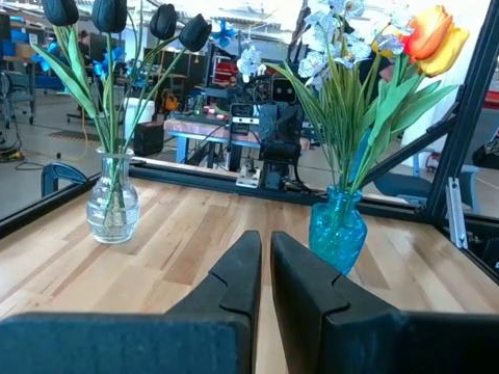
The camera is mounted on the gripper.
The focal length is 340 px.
To grasp the near-black flower located at (194, 34), the gripper must open about 43 millimeters.
By my estimate, the near-black flower located at (194, 34) is 456 millimeters from the camera.
The distance between the lens and the blue vase located at (337, 224) is 413 millimeters.
